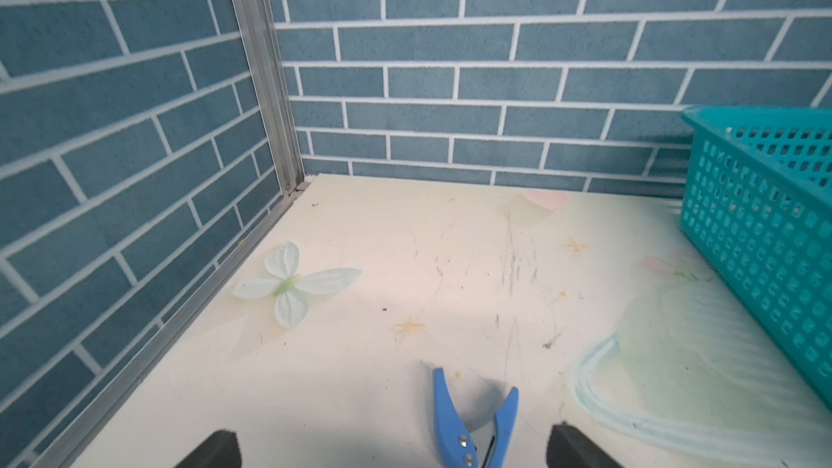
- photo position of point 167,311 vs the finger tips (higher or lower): Higher.
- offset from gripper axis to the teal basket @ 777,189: Right: 26.3cm and up: 2.1cm.
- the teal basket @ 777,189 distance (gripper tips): 30.5cm.
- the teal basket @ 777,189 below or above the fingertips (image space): Above.
